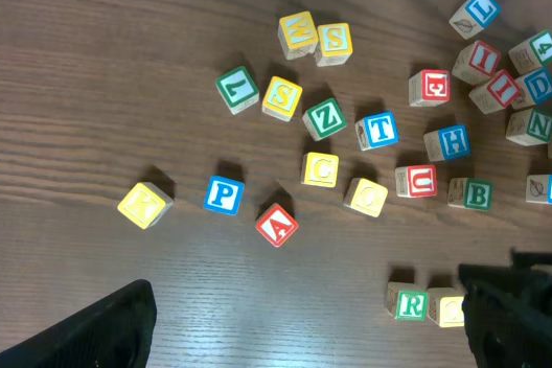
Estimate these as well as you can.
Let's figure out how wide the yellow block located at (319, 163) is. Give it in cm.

3.2cm

